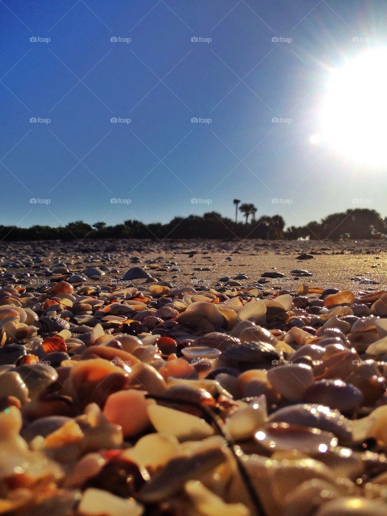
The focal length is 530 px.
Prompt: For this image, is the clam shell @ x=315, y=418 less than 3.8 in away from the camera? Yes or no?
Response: No

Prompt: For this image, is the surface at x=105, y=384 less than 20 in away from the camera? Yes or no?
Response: Yes

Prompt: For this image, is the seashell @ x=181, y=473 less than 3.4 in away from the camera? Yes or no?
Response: No

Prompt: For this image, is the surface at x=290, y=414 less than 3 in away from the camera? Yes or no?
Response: No

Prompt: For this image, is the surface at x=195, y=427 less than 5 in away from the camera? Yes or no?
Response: No

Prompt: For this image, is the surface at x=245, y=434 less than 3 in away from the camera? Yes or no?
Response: No

